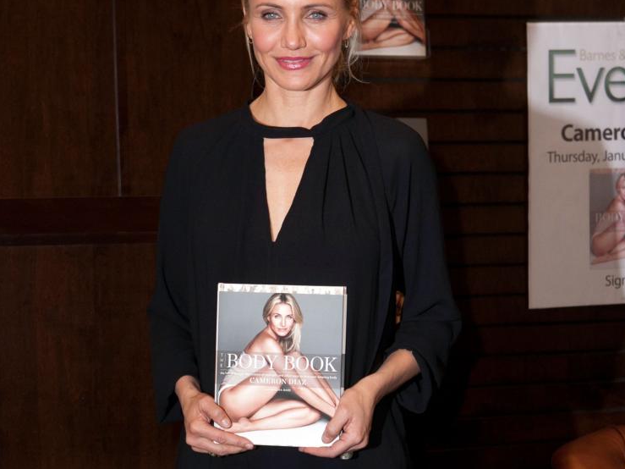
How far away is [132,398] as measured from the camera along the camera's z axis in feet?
11.5

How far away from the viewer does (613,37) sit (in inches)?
168

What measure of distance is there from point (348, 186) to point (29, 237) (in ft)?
6.27

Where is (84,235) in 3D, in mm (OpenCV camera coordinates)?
(-745, 4, 3419)

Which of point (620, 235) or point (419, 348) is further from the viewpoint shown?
point (620, 235)

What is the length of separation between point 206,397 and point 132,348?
6.17 feet

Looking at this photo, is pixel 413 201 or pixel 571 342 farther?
pixel 571 342

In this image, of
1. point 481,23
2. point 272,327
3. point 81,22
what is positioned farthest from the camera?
point 481,23

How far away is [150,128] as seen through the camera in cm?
346

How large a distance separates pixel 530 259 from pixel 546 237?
0.11 m

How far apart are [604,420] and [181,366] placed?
9.86 feet

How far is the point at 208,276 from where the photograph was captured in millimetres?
1729

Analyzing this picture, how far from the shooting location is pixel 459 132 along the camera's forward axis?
13.6 ft

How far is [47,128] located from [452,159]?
5.24 feet

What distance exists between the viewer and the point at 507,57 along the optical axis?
164 inches

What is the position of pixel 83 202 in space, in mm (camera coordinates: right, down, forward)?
(-749, -104, 3410)

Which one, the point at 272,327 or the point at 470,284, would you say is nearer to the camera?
the point at 272,327

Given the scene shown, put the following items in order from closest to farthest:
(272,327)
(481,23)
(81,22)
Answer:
(272,327) < (81,22) < (481,23)

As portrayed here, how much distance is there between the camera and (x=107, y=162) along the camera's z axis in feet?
11.3

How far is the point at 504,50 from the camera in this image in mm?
4167

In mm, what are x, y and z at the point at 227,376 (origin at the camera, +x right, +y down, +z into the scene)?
(-133, 220, 1635)

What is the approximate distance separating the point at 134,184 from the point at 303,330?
1.97 m

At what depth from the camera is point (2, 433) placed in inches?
135
